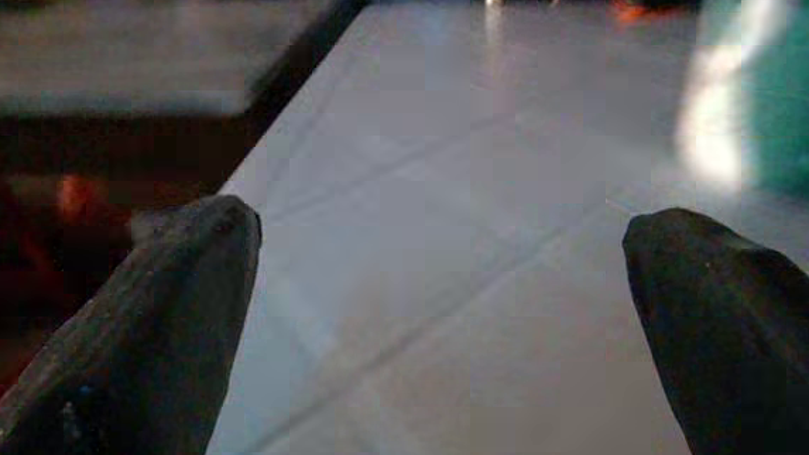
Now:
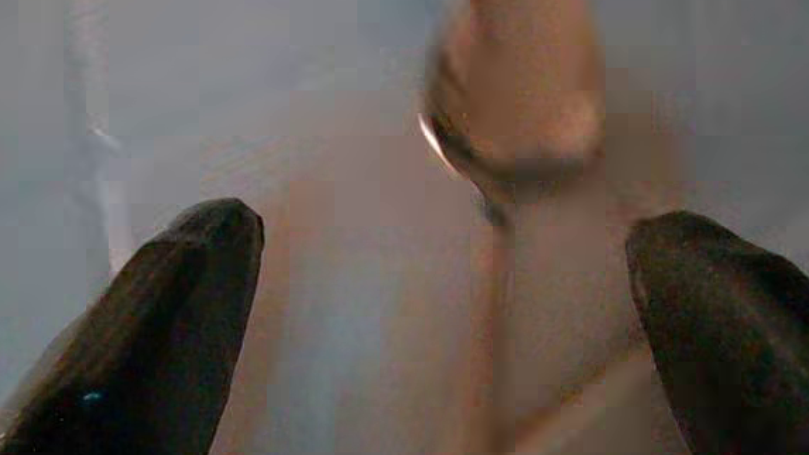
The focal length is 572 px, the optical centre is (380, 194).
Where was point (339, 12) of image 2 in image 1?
hidden
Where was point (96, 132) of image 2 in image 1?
hidden
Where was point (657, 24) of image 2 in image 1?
out of view
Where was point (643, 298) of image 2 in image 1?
on the gripper
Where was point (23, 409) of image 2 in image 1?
on the gripper
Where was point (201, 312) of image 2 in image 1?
on the gripper
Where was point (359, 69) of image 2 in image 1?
out of view
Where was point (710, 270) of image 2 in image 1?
on the gripper
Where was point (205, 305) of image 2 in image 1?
on the gripper
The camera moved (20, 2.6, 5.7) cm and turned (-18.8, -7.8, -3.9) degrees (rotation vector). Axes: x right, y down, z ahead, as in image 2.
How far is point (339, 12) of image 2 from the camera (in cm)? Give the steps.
Same point in image 1: hidden, so can't triangulate
Depth by eye ≈ 16.6 cm
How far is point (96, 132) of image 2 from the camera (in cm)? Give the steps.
Same point in image 1: hidden, so can't triangulate
Depth by eye ≈ 13.6 cm
